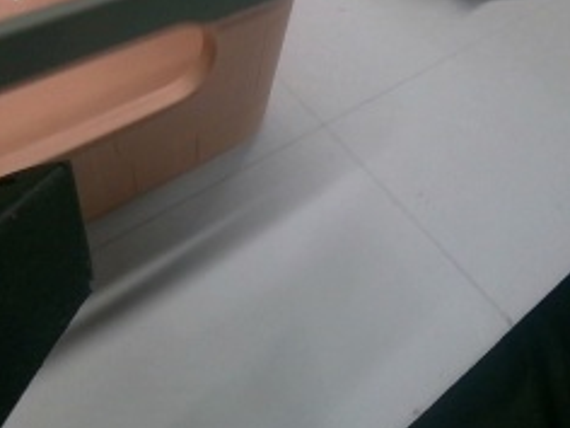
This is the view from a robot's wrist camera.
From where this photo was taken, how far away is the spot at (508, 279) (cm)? Approximately 19.1 cm.
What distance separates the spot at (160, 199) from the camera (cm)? Approximately 19.2 cm.
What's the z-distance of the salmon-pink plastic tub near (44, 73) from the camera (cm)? Approximately 11.3 cm.
